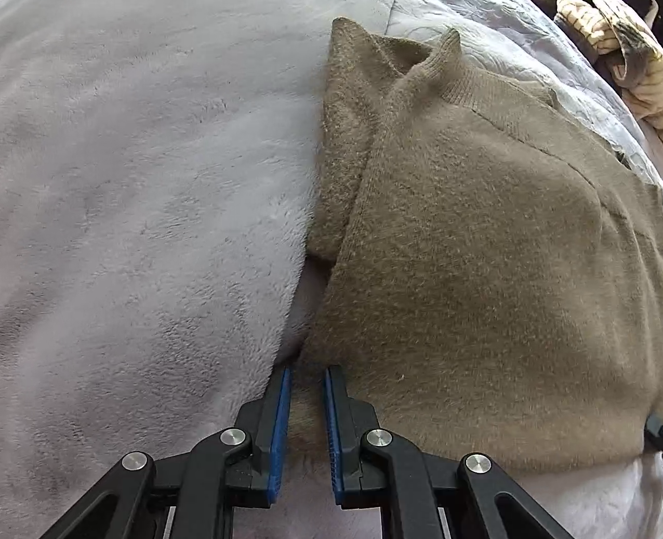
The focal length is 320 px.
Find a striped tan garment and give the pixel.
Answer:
[617,42]

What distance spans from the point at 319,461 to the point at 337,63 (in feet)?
0.636

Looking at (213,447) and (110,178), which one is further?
(110,178)

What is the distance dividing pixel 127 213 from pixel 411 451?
0.131 meters

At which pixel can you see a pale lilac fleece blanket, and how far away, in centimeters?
(96, 197), 10.6 centimeters

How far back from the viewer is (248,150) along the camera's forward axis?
130 mm

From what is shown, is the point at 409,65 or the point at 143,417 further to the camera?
the point at 409,65

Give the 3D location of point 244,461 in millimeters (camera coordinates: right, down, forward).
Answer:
(-21, 49, 68)

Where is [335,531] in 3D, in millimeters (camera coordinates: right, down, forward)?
(4, 108, 99)

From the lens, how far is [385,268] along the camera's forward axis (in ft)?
0.392

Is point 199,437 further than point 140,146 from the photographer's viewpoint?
No

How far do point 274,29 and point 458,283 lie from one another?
0.183m

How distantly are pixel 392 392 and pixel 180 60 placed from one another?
0.196 metres

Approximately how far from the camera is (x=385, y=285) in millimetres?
119

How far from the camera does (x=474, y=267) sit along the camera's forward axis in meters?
0.130

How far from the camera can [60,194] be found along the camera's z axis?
0.099m

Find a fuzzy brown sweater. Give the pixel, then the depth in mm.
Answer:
[486, 261], 132 mm

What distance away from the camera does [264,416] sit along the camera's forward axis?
0.083 metres

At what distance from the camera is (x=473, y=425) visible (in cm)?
11.8

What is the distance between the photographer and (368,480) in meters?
0.066

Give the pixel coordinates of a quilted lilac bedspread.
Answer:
(503, 26)
